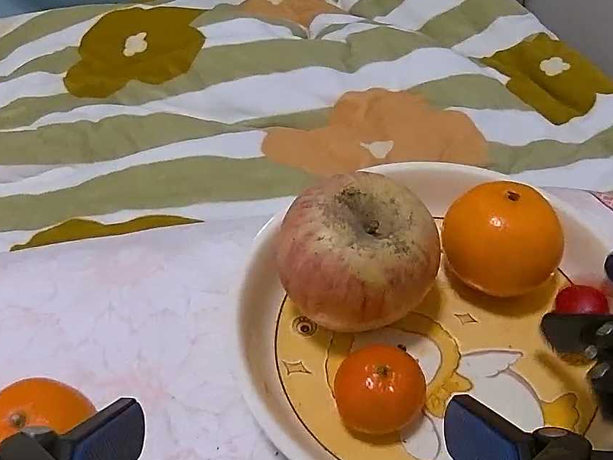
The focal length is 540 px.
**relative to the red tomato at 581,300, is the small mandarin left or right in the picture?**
left

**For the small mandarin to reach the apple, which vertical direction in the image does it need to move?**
up

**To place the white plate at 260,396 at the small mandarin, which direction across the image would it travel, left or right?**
right

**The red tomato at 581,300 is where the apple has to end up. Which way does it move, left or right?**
right

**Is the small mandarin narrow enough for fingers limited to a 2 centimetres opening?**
nope

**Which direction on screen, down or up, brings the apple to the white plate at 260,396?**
down

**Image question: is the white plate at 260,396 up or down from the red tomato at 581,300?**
down

